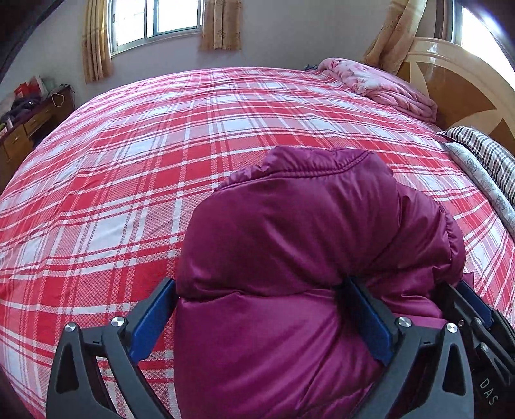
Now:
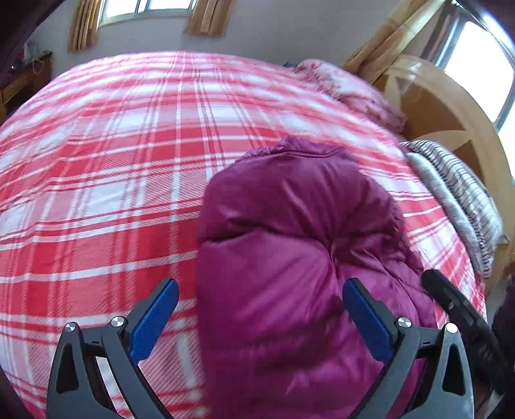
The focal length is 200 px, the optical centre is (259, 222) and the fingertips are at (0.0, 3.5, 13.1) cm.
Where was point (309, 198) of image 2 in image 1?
[310, 236]
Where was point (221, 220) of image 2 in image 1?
[190, 278]
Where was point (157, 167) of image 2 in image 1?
[159, 195]
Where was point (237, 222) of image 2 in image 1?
[208, 283]
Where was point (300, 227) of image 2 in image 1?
[297, 280]
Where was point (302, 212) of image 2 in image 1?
[296, 261]
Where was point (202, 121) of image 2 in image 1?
[211, 137]
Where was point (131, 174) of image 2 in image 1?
[133, 205]
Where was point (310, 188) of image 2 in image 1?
[311, 222]
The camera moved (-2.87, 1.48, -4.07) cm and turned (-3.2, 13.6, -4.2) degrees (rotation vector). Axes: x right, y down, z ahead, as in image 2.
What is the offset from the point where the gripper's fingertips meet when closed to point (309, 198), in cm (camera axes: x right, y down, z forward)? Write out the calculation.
Match in image 1: (310, 236)
Lens distortion: small
Corrected for the turn = (310, 236) rotated by (3.2, -13.6, 4.2) degrees = (261, 226)
Parallax in x = 261 − 309 = -48 px
Pixels from centre = 261 − 259 = 2 px
Depth = (focal length × move right − pixels from centre × move ahead) / parallax = (200 × (-2.87) − 2 × (-4.07)) / (-48) = (-574 − (-8.14)) / (-48) = -565.86 / (-48) = 11.8 cm
Right of the camera ≈ 3.1 cm
Down from the camera ≈ -1.5 cm
From the fingertips = (right, down, depth) − fingertips = (3.1, -1.5, 11.8) − (0.0, 3.5, 13.1) = (3.1, -5.0, -1.3) cm
Between the fingers? no
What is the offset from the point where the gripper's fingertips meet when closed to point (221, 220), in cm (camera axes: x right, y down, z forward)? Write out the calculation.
Match in image 1: (190, 278)
Lens distortion: small
Corrected for the turn = (190, 278) rotated by (3.2, -13.6, 4.2) degrees = (128, 265)
Parallax in x = 128 − 221 = -93 px
Pixels from centre = 128 − 259 = -131 px
Depth = (focal length × move right − pixels from centre × move ahead) / parallax = (200 × (-2.87) − (-131) × (-4.07)) / (-93) = (-574 − 533.17) / (-93) = -1107.17 / (-93) = 11.9 cm
Right of the camera = (x − centre x) × depth / focal length = (221 − 259) × 11.9 / 200 = -2.3 cm
Down from the camera = (y − centre y) × depth / focal length = (220 − 222) × 11.9 / 200 = -0.1 cm
From the fingertips = (right, down, depth) − fingertips = (-2.3, -0.1, 11.9) − (0.0, 3.5, 13.1) = (-2.3, -3.6, -1.2) cm
Between the fingers? no
